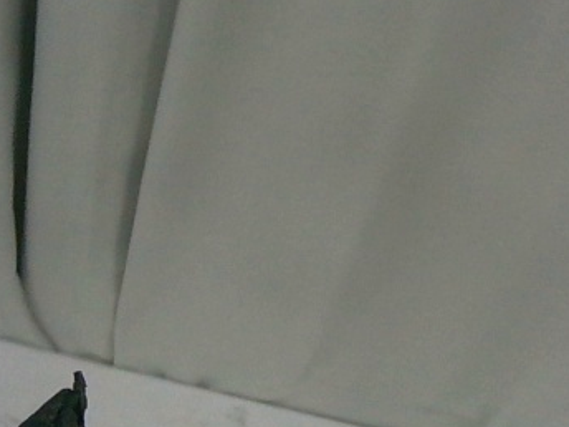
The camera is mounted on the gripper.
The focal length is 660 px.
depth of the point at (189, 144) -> 0.355 m
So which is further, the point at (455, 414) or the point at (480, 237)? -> the point at (455, 414)
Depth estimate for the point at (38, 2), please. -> 0.321 m
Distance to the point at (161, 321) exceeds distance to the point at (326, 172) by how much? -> 0.094 m
